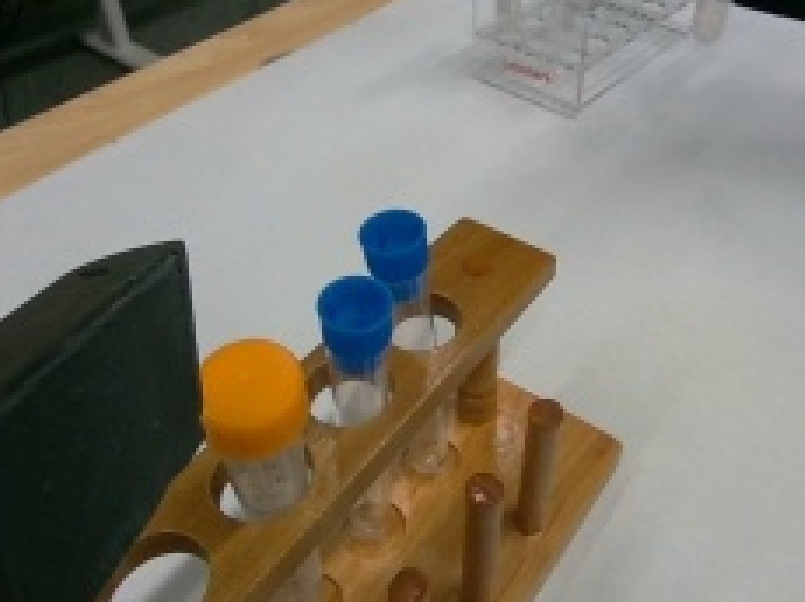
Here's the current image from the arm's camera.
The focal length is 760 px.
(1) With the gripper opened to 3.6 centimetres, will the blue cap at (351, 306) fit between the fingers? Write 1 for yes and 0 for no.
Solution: 1
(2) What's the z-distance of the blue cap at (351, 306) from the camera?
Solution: 7 inches
